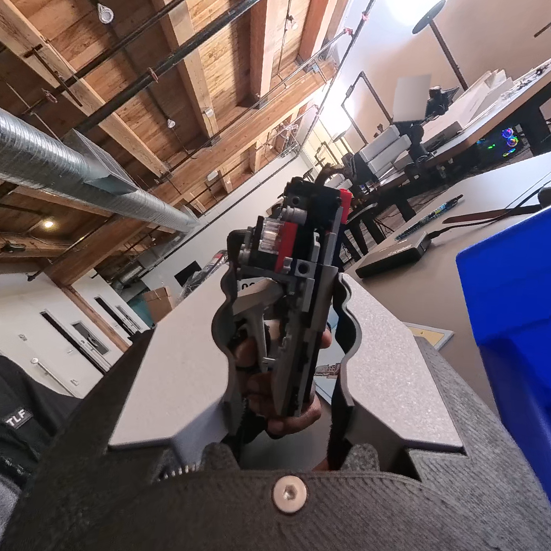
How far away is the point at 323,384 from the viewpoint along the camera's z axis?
0.317 m

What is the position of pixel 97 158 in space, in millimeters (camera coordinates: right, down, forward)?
(-1662, -1078, 2904)

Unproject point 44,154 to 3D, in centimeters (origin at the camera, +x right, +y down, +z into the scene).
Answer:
(-174.5, -90.1, 236.3)

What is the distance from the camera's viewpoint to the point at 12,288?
15.318ft

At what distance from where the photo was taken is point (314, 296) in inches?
5.58

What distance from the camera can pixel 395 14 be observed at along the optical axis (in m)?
4.103

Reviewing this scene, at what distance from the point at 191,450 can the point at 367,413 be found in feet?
0.138

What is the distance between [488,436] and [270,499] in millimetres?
51

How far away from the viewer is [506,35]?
10.283 ft

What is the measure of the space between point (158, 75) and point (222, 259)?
2332mm

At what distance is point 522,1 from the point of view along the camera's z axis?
2896 mm

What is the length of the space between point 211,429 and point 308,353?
89 mm

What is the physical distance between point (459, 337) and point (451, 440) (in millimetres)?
219

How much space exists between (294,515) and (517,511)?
0.137 ft

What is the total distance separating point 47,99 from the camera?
2.475 meters

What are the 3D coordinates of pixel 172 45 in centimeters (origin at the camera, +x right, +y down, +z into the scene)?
(-113.3, -253.4, 349.8)

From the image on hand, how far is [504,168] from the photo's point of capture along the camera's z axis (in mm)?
528

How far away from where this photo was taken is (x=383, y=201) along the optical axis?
5.339 ft
